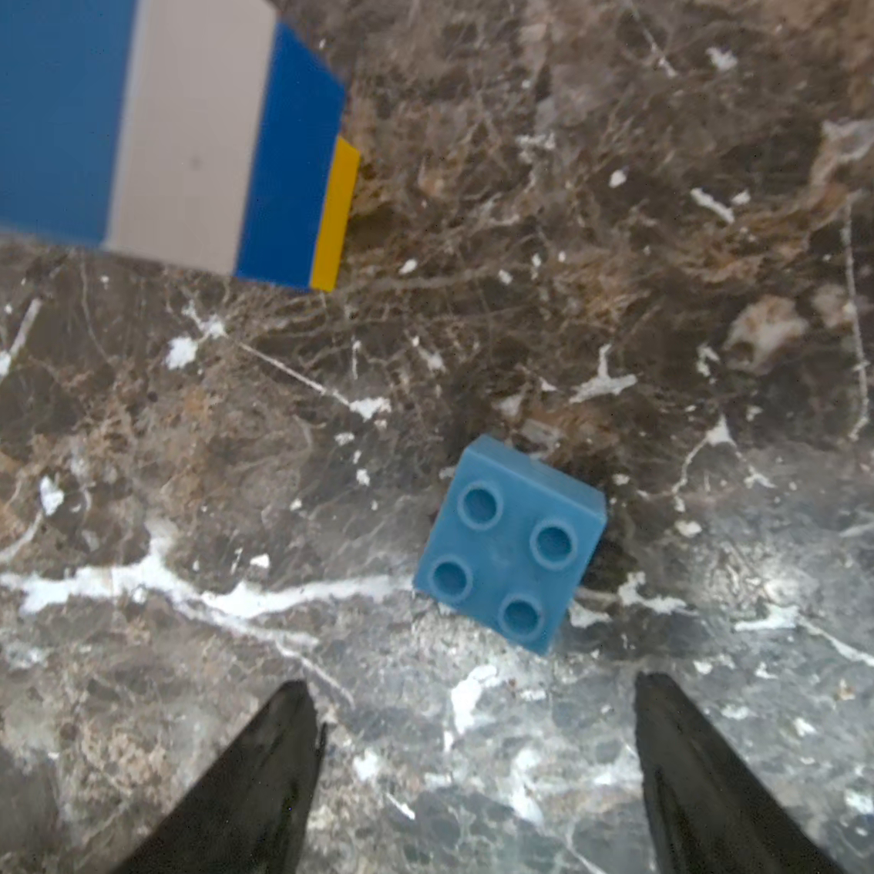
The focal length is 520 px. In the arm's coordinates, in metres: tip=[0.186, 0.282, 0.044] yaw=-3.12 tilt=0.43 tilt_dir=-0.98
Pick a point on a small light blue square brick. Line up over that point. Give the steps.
Small light blue square brick: at (509, 545)
Spot straight below the gripper: (498, 655)
Error right in the image ≈ 0.002 m
Error up in the image ≈ 0.023 m
Image right, in the arm's axes = (cos(yaw), sin(yaw)) = (cos(-3.12), sin(-3.12)) = (-1.000, -0.022)
Image up, in the arm's axes = (-sin(yaw), cos(yaw)) = (0.022, -1.000)
Move = error right · image right + error up · image up = 0.002 · (-1.000, -0.022) + 0.023 · (0.022, -1.000) = (-0.001, -0.023) m
New position = tip + move = (0.186, 0.282) + (-0.001, -0.023) = (0.185, 0.259) m
Distance to move = √((-0.001)² + (-0.023)²) = 0.023 m
Lined up already (within 0.02 m)? 0.023 ≥ 0.02, so no
